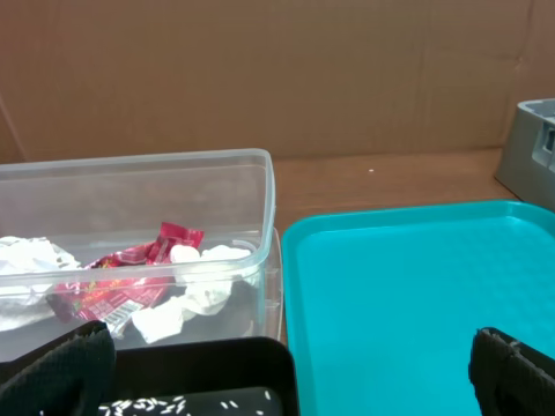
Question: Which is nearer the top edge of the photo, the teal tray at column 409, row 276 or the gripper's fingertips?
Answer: The teal tray at column 409, row 276

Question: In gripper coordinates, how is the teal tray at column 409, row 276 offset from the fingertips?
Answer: Right by 11.1 cm, down by 14.4 cm and forward by 22.3 cm

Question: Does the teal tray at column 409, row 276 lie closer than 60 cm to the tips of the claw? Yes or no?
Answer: Yes

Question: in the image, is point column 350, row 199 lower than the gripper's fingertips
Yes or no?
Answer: No

